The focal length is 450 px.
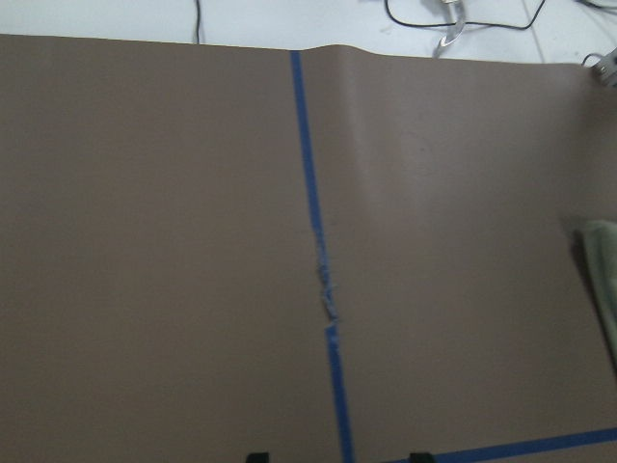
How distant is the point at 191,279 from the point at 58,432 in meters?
0.14

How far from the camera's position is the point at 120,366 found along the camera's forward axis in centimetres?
34.4

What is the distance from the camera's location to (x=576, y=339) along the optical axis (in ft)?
1.37

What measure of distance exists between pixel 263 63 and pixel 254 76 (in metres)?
0.02

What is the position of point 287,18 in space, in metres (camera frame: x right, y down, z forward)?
(-0.029, -0.296, 0.615)

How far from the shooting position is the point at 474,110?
0.48 meters

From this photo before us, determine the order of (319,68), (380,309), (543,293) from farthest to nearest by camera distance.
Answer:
(319,68), (543,293), (380,309)

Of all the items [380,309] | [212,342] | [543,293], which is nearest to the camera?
[212,342]

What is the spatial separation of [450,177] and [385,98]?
0.11 metres

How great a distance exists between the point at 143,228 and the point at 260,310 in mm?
122

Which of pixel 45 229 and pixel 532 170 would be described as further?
pixel 532 170

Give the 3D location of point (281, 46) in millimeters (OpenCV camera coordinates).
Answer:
(-37, -250, 598)

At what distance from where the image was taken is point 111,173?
391mm

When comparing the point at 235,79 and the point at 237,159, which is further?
the point at 235,79

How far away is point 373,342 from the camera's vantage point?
1.261ft

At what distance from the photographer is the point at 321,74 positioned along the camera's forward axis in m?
0.46

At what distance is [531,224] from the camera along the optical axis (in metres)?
0.45

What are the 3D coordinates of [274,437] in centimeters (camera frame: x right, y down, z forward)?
(-2.7, 15.7, 34.7)

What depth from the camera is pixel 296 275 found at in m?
0.39

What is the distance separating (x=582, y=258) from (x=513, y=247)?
0.251 feet

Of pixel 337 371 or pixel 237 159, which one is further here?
pixel 237 159

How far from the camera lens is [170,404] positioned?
0.34 meters

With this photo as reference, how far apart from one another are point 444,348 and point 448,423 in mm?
61
